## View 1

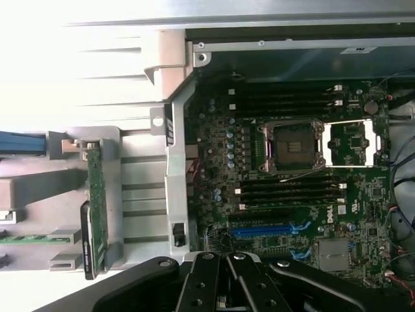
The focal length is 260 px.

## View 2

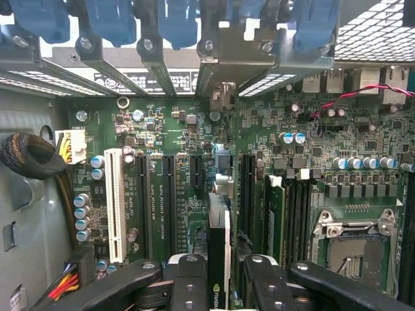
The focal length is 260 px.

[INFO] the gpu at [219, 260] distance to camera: 13.3 centimeters
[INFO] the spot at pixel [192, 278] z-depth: 9.0 centimeters
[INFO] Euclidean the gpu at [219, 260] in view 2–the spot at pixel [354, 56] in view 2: 14.3 centimeters
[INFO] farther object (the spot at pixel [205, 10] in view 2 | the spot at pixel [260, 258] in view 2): The spot at pixel [260, 258] in view 2
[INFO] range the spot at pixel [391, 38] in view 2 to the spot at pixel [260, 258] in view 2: 12.0 centimeters
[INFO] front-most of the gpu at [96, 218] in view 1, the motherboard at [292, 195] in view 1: The gpu
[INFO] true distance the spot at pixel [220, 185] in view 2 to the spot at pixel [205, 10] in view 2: 9.3 centimeters
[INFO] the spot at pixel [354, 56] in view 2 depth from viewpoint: 15.4 centimeters
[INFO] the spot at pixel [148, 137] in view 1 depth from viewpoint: 37.4 centimeters
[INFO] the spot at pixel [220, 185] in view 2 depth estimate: 14.8 centimeters
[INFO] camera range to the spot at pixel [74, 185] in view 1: 35.8 centimeters
